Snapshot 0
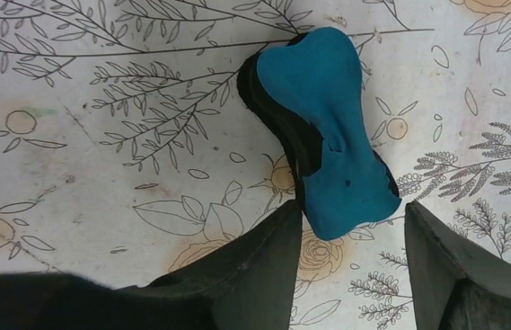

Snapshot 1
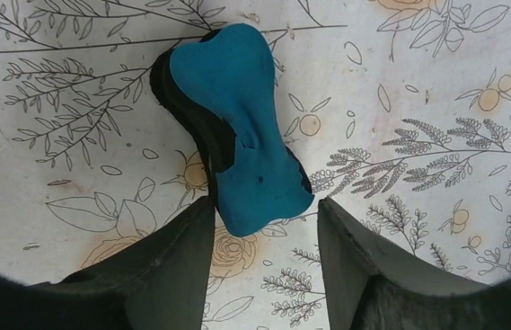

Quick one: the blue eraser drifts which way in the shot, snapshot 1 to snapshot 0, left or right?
Right.

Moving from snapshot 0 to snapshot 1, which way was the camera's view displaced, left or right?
Right.

